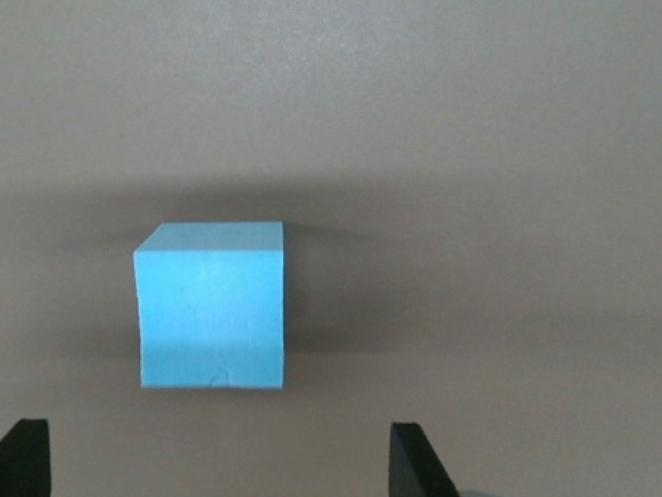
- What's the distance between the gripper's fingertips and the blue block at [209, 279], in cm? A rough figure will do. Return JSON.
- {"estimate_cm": 8}
